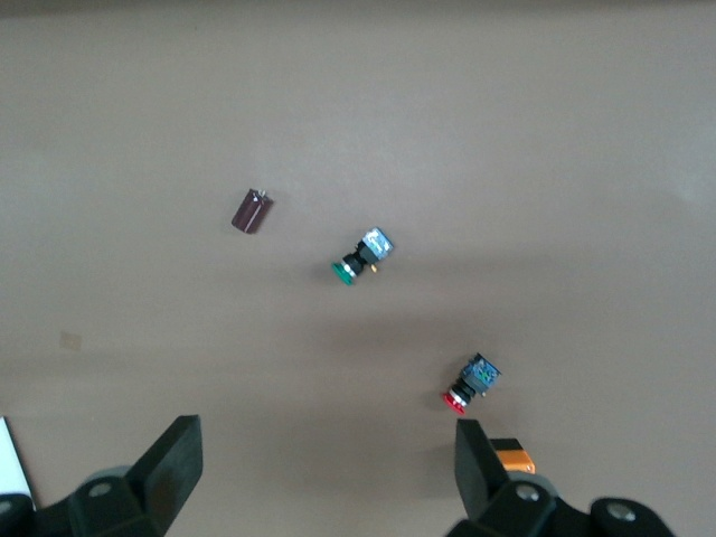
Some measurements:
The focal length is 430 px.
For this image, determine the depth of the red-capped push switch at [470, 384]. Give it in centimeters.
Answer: 56 centimeters.
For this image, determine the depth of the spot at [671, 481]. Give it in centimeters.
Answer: 60 centimeters.
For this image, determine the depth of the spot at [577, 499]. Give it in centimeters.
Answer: 61 centimeters.
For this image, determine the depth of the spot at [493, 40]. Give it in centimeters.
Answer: 53 centimeters.
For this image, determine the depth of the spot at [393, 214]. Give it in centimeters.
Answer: 56 centimeters.
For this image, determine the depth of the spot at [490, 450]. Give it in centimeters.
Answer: 12 centimeters.
